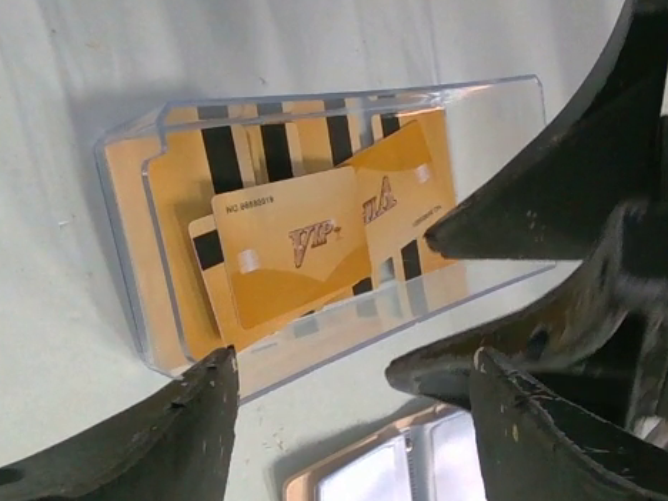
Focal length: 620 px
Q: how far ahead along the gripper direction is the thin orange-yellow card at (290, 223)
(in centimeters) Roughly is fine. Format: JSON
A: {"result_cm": 11}
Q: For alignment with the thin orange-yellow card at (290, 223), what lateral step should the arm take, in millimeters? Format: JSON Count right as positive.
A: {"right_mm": -28}
